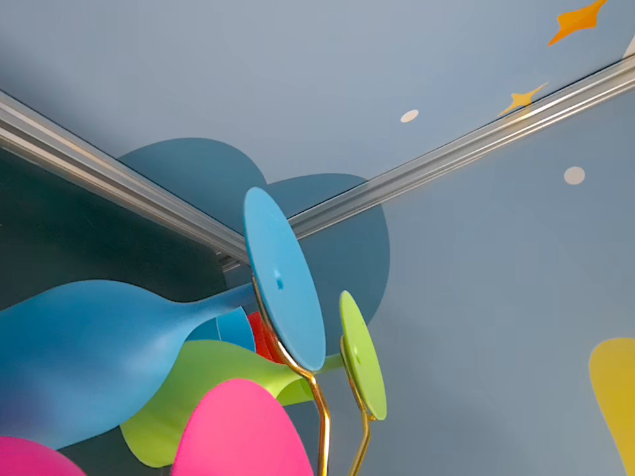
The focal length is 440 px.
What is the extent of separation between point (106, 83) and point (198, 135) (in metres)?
0.15

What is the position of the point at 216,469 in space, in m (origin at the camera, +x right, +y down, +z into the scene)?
(-0.021, 0.045, 0.086)

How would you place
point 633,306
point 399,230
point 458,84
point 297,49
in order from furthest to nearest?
point 399,230, point 633,306, point 458,84, point 297,49

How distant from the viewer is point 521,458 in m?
0.75

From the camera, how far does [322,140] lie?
2.269 ft

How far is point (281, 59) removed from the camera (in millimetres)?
509

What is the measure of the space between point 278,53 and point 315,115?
0.14 meters

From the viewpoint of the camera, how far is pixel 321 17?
1.578 ft

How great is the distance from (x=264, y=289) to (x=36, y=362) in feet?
0.39

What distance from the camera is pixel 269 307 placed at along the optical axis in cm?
16.4

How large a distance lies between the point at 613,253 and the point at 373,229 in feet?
1.08

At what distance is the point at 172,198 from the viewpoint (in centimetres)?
59.7

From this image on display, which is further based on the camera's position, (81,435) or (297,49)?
(297,49)

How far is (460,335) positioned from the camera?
2.641 ft

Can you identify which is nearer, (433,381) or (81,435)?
(81,435)

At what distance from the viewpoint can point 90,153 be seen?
0.45m

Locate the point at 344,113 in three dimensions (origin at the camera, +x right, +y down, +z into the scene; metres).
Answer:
(0.027, -0.150, 0.652)

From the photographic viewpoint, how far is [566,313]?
77.8 cm

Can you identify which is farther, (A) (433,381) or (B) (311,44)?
(A) (433,381)

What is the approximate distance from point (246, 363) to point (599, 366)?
0.65 meters

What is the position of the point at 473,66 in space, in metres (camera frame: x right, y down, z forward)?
(0.181, -0.194, 0.667)

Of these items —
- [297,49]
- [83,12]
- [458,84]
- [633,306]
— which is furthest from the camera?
[633,306]

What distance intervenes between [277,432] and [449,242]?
758 mm
